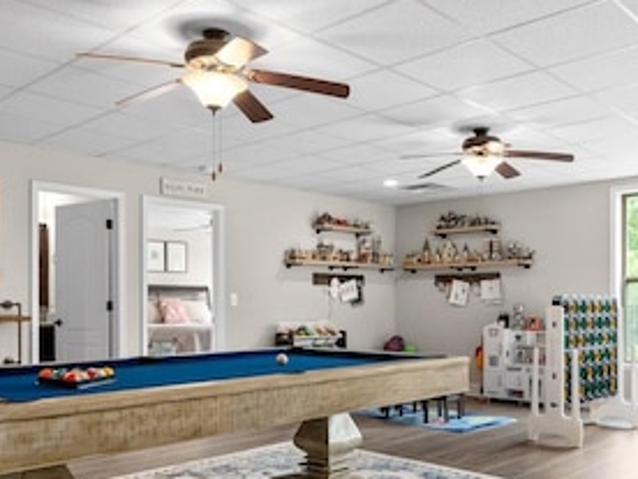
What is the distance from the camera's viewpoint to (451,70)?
163 inches

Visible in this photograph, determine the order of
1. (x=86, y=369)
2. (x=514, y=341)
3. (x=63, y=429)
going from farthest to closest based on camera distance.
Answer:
(x=514, y=341) → (x=86, y=369) → (x=63, y=429)

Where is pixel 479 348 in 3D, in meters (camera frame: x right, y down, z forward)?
(1.99, 1.37, 8.18)

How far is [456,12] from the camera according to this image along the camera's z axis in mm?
3360

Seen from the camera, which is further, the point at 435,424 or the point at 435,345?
the point at 435,345

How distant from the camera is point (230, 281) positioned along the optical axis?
288 inches

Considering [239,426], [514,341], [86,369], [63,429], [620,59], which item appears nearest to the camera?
[63,429]

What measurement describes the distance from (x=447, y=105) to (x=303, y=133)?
4.10 ft

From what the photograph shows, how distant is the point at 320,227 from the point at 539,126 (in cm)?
342

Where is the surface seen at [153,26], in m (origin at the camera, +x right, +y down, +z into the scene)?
(-0.82, -1.03, 3.50)

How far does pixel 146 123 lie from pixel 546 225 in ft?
15.6

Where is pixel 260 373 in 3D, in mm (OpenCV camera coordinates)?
(-276, 643, 3129)

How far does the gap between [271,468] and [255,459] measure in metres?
0.29

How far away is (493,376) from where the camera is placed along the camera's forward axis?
24.7ft

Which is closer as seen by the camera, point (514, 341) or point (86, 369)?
point (86, 369)

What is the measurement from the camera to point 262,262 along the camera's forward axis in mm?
7641

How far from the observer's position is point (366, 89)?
4456mm

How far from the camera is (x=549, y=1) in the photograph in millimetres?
3234

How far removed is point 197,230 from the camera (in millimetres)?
9135

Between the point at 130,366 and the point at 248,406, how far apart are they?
1068mm

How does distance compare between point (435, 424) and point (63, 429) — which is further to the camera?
point (435, 424)

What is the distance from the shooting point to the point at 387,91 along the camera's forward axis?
14.8ft

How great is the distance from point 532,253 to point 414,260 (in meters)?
1.55
